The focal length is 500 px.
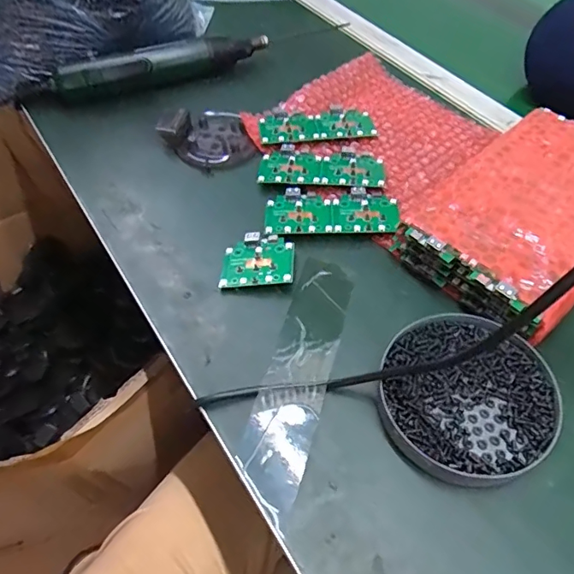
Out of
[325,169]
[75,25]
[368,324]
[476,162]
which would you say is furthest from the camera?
[75,25]

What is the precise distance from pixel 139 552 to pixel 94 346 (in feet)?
2.06

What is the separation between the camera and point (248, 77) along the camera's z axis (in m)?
0.58

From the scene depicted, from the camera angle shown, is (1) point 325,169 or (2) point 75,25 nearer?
(1) point 325,169

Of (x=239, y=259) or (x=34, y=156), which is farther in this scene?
(x=34, y=156)

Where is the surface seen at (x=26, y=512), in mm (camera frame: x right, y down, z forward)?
(-280, 243, 533)

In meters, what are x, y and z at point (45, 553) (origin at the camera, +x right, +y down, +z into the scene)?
(-0.311, 0.343, 0.638)

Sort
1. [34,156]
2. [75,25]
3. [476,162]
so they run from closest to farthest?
[476,162]
[75,25]
[34,156]

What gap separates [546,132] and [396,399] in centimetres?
28.8

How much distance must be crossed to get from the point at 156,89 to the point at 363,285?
334 mm

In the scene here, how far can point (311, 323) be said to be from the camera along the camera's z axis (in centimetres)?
37.9

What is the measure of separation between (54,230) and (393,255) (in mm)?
766

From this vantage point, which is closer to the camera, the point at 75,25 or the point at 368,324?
the point at 368,324

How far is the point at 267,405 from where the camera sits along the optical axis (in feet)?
1.10

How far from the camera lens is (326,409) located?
33.6 centimetres

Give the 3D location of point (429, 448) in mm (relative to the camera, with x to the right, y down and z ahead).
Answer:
(88, 100, 306)

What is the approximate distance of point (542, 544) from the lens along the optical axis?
287 mm

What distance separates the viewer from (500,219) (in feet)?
1.24

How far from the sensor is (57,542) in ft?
2.09

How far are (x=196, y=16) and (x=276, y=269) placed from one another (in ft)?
1.40

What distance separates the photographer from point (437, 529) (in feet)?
0.97

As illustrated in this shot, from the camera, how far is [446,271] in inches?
14.96

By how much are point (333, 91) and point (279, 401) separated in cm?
36.4
